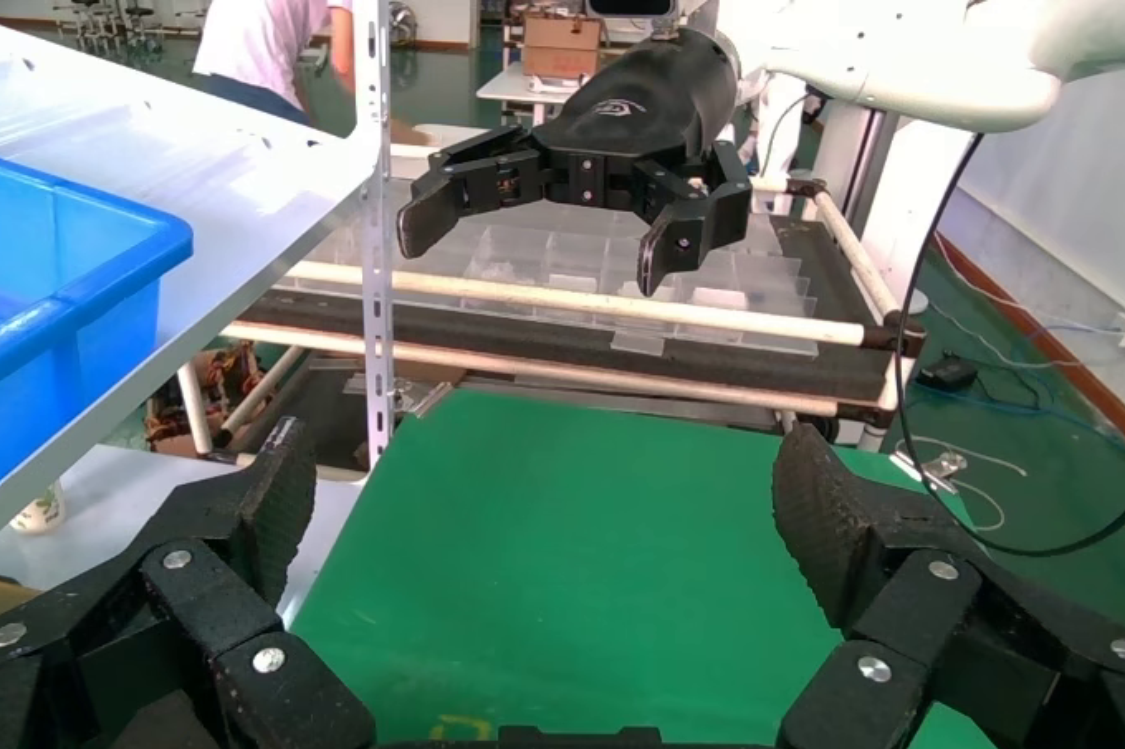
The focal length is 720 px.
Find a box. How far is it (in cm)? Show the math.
Location: (558, 37)
Edge pixels: (525, 45), (598, 49)
Apparent span = sqrt((598 - 525)^2 + (49 - 45)^2) = 73 px
Real span ≈ 32.9 cm
Depth = focal length * real span / apparent span = 720 * 32.9 / 73 = 324.5 cm
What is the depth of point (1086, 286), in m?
2.402
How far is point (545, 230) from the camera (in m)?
1.207
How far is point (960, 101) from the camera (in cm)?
48.7
